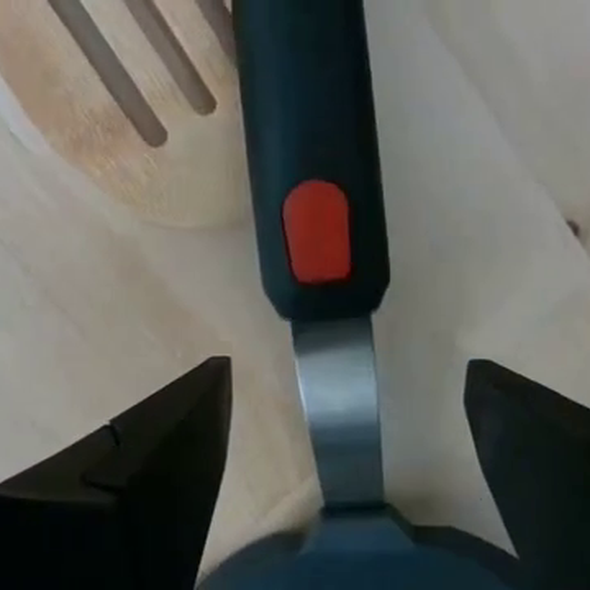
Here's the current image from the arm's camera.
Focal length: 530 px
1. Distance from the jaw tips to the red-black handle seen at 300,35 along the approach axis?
0.6 inches
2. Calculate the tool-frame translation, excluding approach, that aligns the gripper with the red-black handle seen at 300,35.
0.4 inches to the left / 2.7 inches up
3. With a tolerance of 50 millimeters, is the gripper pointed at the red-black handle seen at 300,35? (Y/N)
N
